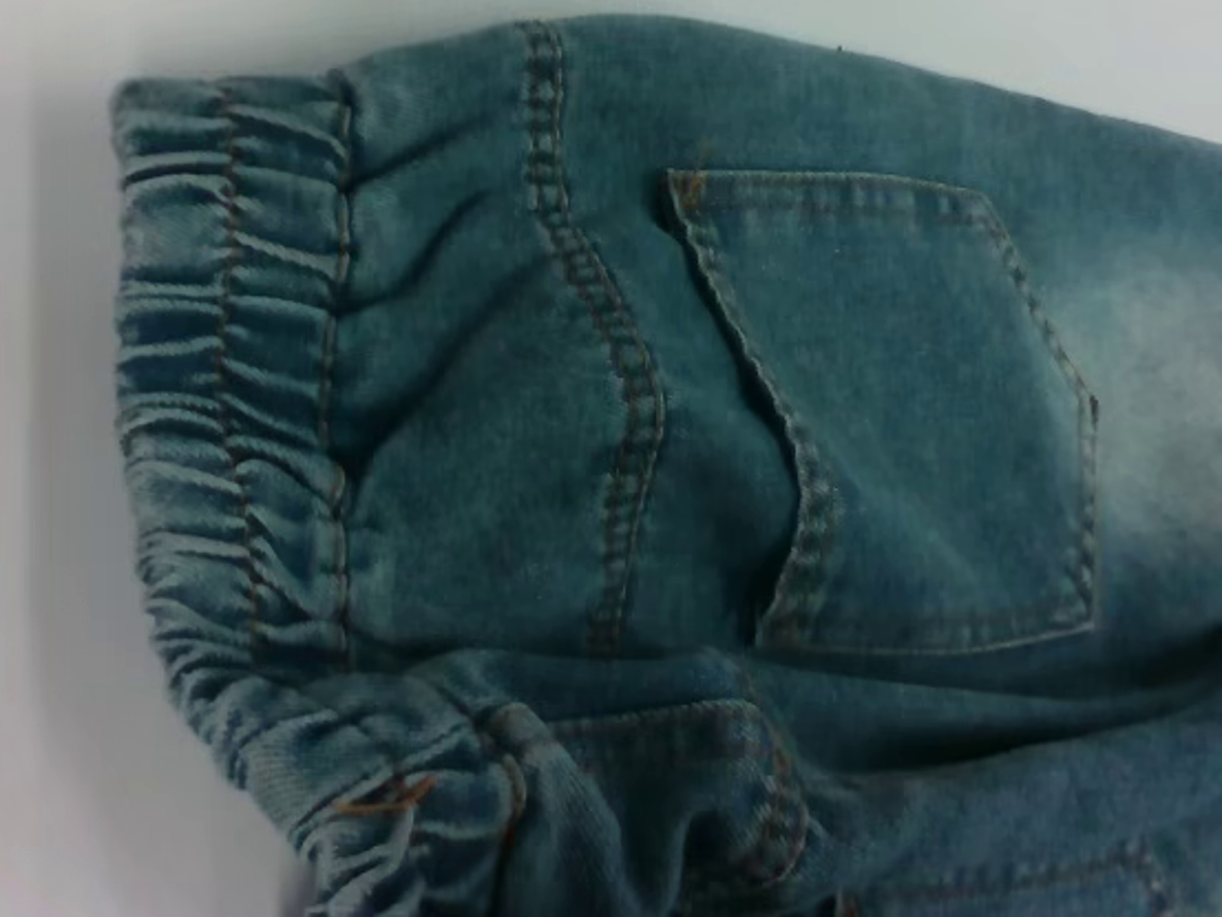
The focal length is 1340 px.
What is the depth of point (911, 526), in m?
0.32
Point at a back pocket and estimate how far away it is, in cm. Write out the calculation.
Position in the image: (876, 308)
Edges: (858, 176), (953, 653)
Size in the image = √((953 - 858)² + (653 - 176)²) = 486 px
True size ≈ 12.0 cm
Depth = focal length × true size / size in the image = 1340 × 12.0 / 486 = 33.1 cm
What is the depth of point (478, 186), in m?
0.28
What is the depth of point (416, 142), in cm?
27.4
